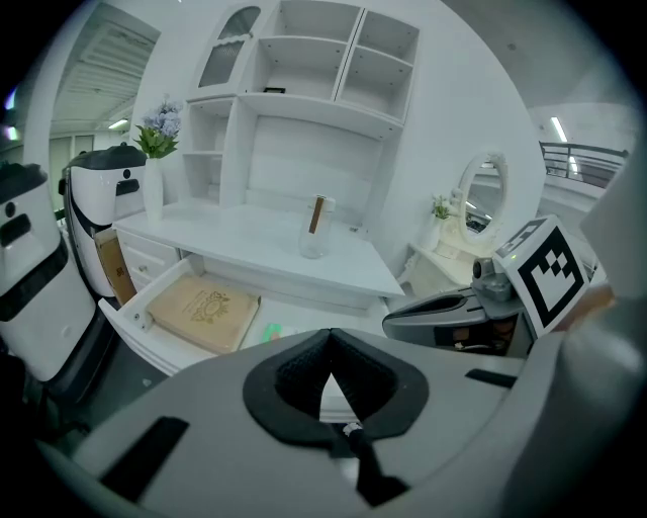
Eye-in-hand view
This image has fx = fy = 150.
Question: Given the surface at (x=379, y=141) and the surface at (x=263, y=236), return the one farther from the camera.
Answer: It's the surface at (x=379, y=141).

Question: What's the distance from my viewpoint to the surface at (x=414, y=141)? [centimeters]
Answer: I'd estimate 68.1 cm.

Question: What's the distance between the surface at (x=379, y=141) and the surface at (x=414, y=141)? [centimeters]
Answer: Straight line: 22.0 cm.

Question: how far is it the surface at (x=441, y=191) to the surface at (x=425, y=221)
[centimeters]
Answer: Approximately 22.3 cm.

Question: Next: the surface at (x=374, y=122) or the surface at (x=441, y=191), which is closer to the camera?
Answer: Should be the surface at (x=374, y=122).

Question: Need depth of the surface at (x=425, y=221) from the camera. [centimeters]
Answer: Its depth is about 88.4 cm.

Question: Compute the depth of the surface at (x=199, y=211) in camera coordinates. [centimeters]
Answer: Maybe 52.3 cm.

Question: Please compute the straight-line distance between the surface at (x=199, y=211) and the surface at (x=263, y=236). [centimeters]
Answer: Estimated: 36.4 cm.

